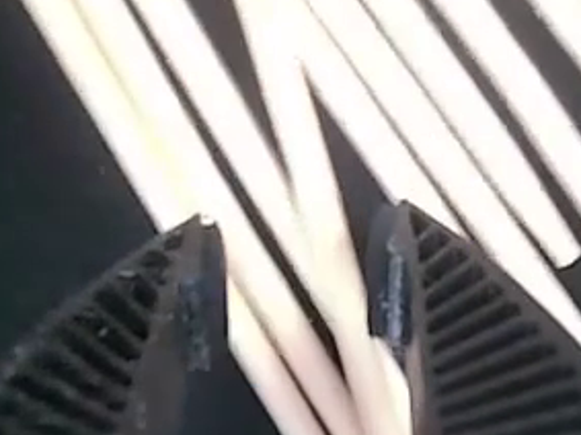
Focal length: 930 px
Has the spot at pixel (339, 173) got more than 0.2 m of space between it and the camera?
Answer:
no
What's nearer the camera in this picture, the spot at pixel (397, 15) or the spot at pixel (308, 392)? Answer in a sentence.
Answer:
The spot at pixel (397, 15) is closest.
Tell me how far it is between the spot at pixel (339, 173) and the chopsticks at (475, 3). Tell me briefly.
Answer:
0.031 m or so.
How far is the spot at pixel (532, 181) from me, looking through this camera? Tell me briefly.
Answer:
About 0.139 m.
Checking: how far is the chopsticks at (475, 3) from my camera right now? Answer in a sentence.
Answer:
The chopsticks at (475, 3) sit about 0.127 m away.
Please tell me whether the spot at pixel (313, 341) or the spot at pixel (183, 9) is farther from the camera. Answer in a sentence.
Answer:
The more distant is the spot at pixel (313, 341).
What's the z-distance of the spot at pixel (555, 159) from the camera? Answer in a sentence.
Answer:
That's 0.137 m.
